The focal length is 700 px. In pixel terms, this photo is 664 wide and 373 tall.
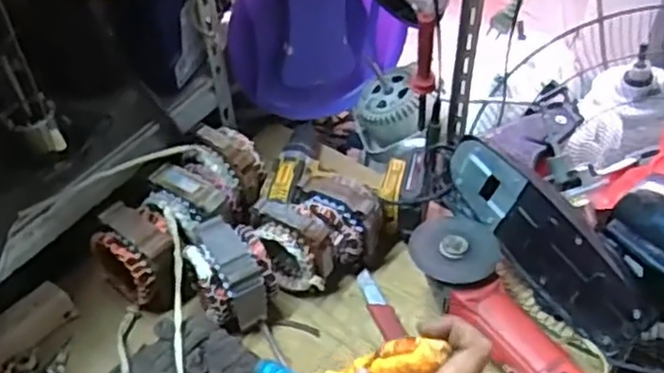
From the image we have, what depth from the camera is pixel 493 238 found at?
0.790m

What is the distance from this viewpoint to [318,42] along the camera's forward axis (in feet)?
3.428

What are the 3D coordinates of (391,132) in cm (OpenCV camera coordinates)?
(8.9, -8.0, 104.5)

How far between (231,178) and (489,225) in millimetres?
325

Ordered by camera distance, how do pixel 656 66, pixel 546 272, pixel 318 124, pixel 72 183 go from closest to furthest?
pixel 546 272 → pixel 72 183 → pixel 656 66 → pixel 318 124

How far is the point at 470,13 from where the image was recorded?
0.785 meters

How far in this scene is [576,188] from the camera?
0.805 metres

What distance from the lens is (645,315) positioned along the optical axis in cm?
70.2

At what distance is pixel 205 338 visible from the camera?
777mm

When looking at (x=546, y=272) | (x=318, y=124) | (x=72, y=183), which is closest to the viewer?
(x=546, y=272)

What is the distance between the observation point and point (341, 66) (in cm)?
108.1

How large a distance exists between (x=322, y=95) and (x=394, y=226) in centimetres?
30.0

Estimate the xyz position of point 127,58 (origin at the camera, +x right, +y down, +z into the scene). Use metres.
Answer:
(-0.261, -0.162, 0.910)

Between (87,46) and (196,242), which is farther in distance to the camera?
(87,46)

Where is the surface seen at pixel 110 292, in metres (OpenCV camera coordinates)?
(-0.280, 0.135, 0.877)

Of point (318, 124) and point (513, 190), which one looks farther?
point (318, 124)

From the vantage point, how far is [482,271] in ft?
2.516

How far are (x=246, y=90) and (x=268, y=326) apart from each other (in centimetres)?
40.6

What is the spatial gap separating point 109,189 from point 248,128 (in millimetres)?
274

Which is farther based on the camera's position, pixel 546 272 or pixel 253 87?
pixel 253 87

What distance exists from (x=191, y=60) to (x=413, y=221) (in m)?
0.384

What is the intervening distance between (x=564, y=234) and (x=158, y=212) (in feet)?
1.522

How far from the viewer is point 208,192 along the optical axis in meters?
0.847
